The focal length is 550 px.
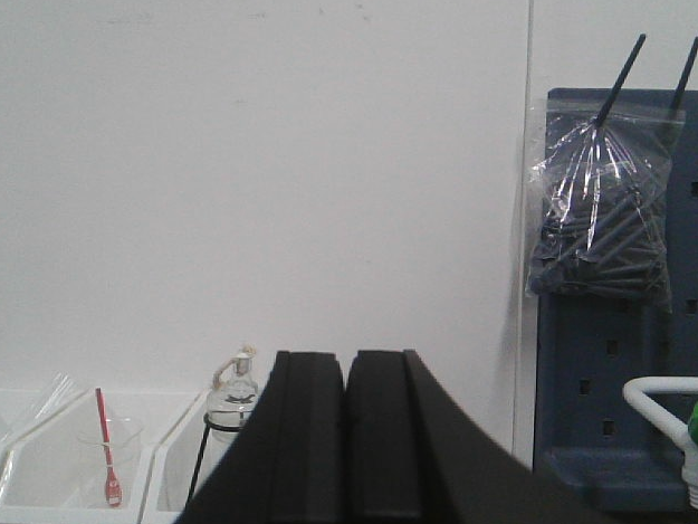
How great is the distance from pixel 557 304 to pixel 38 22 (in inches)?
31.75

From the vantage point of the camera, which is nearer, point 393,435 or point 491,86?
point 393,435

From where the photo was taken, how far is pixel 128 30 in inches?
29.47

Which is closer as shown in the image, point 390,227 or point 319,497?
point 319,497

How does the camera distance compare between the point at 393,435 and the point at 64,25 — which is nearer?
the point at 393,435

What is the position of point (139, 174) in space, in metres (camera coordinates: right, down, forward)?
(-0.293, -0.122, 0.766)

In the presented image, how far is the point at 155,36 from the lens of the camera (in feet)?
2.461

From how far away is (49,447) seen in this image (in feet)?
2.134

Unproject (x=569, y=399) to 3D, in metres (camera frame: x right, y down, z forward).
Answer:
(0.302, 0.189, 0.770)

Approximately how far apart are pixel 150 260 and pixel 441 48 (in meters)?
0.504

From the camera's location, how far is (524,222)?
0.779 metres

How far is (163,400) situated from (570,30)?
0.766m

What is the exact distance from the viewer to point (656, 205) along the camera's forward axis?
70.7cm

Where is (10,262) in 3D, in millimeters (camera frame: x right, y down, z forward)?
(-473, 0, 772)

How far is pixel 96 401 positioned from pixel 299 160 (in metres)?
0.436

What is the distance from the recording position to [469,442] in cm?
8.2

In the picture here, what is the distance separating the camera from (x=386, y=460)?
83 mm

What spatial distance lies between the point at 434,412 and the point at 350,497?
0.023 metres

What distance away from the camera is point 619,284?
70.1 cm

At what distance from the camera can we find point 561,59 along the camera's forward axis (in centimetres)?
76.1

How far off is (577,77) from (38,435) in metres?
0.821
